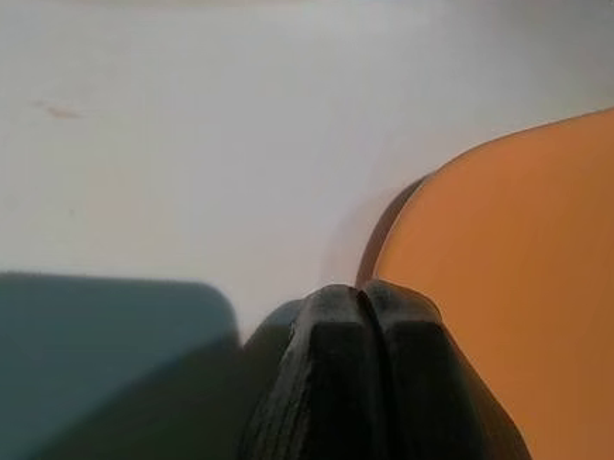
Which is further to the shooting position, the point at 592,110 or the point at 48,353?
the point at 592,110

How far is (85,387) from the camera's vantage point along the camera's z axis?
0.328 feet

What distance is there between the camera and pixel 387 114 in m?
0.188

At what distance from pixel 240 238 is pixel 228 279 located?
1.3cm

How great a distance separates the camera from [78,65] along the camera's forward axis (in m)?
0.169

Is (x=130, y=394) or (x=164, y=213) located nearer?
(x=130, y=394)

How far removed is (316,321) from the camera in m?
0.079

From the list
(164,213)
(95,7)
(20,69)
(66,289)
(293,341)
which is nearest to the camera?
(293,341)

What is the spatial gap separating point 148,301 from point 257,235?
31mm

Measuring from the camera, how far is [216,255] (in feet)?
0.420

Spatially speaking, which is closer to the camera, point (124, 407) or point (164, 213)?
point (124, 407)

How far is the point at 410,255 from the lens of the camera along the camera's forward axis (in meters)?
0.138

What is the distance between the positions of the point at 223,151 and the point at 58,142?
0.136 feet

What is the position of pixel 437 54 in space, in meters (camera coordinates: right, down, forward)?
(0.053, -0.071, 0.232)

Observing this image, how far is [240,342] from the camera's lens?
0.113m

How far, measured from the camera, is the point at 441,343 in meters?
0.073

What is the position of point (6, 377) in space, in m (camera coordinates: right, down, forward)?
(-0.053, 0.026, 0.098)

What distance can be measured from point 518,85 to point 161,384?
189 millimetres

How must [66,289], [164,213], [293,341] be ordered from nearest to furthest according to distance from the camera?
[293,341]
[66,289]
[164,213]

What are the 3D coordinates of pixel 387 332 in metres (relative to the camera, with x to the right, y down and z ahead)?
(0.011, 0.014, 0.075)

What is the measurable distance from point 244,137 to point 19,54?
2.76 inches

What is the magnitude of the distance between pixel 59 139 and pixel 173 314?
0.060 metres

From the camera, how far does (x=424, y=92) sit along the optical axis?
0.205 m
